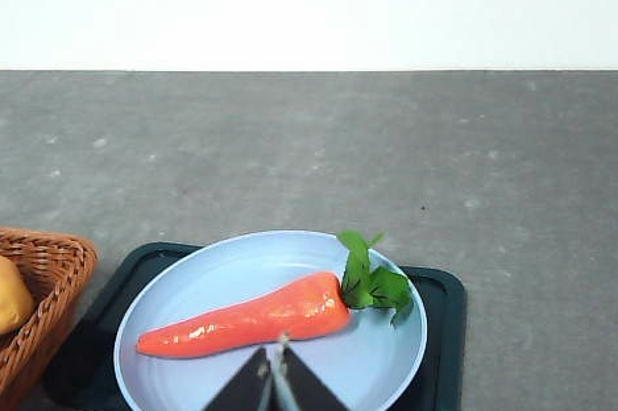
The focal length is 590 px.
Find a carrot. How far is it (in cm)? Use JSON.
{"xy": [307, 308], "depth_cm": 37.5}
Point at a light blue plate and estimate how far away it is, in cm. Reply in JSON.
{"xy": [369, 361], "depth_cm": 37.4}
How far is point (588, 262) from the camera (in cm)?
43.0
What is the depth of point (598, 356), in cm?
36.6
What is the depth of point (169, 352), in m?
0.381
